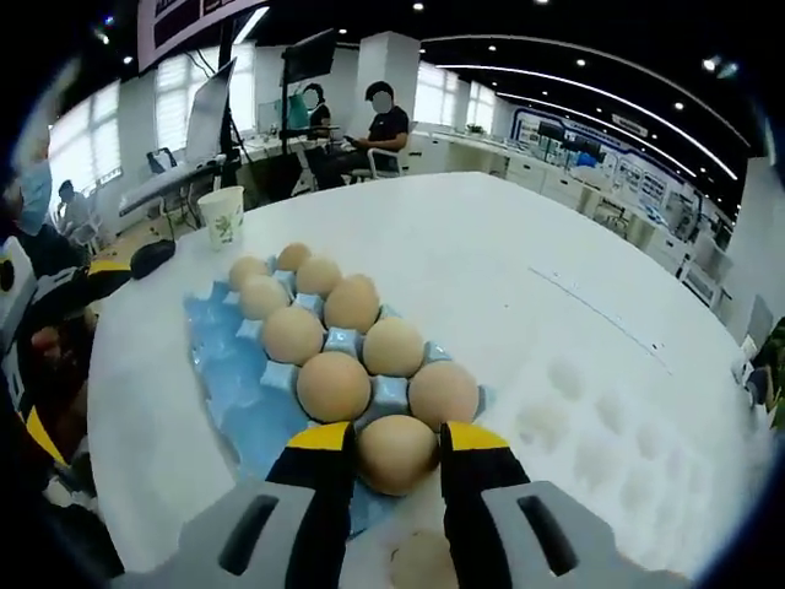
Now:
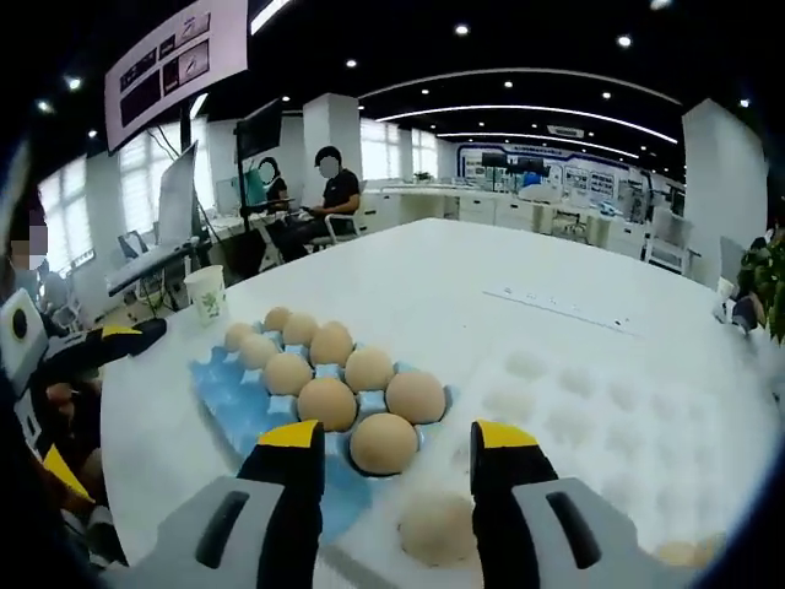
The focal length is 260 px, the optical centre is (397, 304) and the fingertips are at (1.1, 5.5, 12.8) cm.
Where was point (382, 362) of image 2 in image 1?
[410, 342]
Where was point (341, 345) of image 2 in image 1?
[364, 306]
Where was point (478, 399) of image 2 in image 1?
[514, 410]
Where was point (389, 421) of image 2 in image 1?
[409, 427]
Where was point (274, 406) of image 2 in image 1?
[269, 376]
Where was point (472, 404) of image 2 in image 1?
[506, 415]
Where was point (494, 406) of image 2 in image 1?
[527, 421]
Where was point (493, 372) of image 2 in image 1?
[532, 377]
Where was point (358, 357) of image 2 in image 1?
[383, 330]
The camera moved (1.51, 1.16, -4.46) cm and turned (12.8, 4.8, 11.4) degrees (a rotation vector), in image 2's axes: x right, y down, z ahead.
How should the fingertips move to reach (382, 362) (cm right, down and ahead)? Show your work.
In image 1: (410, 342)
Lens distortion: small
Without the rotation = (410, 342) rotated by (-12.8, -4.8, -11.4) degrees = (402, 403)
Shift in y = 403 − 362 = 41 px
Pixels from centre = 403 − 304 = 99 px
Depth = (focal length × move down − pixels from centre × move ahead) / shift = (260 × 1.16 − 99 × (-4.46)) / 41 = (301.6 − (-441.54)) / 41 = 743.14 / 41 = 18.1 cm
Right of the camera = (x − centre x) × depth / focal length = (382 − 397) × 18.1 / 260 = -1.0 cm
Down from the camera = (y − centre y) × depth / focal length = (362 − 304) × 18.1 / 260 = 4.0 cm
From the fingertips = (right, down, depth) − fingertips = (-1.0, 4.0, 18.1) − (1.1, 5.5, 12.8) = (-2.1, -1.5, 5.3) cm
Would closing now pinch that exact spot? no
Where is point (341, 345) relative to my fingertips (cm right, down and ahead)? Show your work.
In image 1: (364, 306)
Lens distortion: small
Without the rotation = (364, 306) rotated by (-12.8, -4.8, -11.4) degrees = (347, 374)
Shift in y = 374 − 345 = 29 px
Pixels from centre = 374 − 304 = 70 px
Depth = (focal length × move down − pixels from centre × move ahead) / shift = (260 × 1.16 − 70 × (-4.46)) / 29 = (301.6 − (-312.2)) / 29 = 613.8 / 29 = 21.2 cm
Right of the camera = (x − centre x) × depth / focal length = (341 − 397) × 21.2 / 260 = -4.6 cm
Down from the camera = (y − centre y) × depth / focal length = (345 − 304) × 21.2 / 260 = 3.3 cm
From the fingertips = (right, down, depth) − fingertips = (-4.6, 3.3, 21.2) − (1.1, 5.5, 12.8) = (-5.7, -2.2, 8.4) cm
Would closing now pinch that exact spot? no
